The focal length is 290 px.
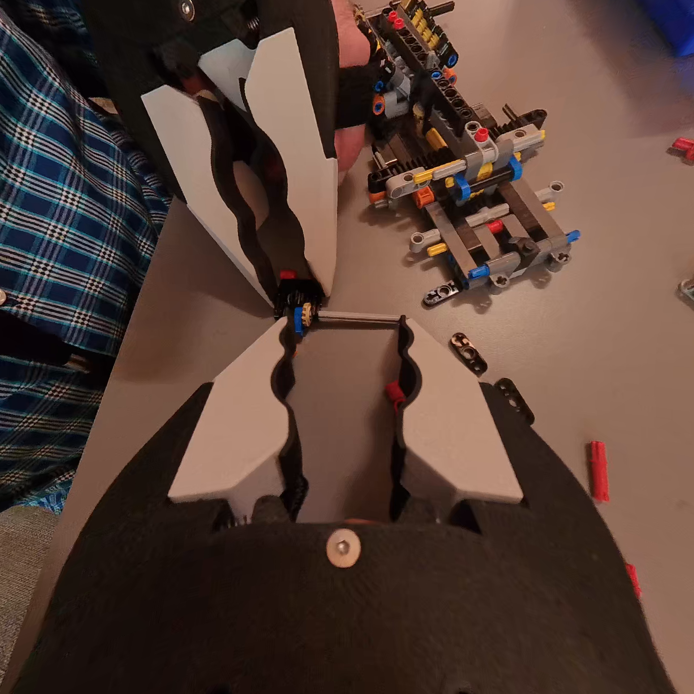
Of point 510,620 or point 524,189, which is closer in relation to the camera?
point 510,620

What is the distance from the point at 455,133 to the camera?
153mm

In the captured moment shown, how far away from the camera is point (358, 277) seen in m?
0.169

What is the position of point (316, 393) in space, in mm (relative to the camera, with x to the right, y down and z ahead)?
(-16, 25, 155)

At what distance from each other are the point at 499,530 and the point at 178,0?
18.3 centimetres

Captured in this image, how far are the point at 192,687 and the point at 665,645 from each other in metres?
0.171

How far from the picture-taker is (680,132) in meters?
0.162

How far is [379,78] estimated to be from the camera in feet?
0.544

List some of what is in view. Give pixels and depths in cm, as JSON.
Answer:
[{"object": "chassis", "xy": [484, 188], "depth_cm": 14.6}]

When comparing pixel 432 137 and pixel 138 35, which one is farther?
pixel 432 137

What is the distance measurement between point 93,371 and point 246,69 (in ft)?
0.594

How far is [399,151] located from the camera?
0.569ft

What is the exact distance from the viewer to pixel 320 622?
41mm

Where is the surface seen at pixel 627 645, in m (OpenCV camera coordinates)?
(0.041, 0.044, 0.043)

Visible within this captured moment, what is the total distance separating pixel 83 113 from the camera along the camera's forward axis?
179 mm

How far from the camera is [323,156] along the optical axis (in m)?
0.120

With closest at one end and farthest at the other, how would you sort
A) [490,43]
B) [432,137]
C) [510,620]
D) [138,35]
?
[510,620]
[138,35]
[432,137]
[490,43]

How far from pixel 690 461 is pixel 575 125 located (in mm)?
187
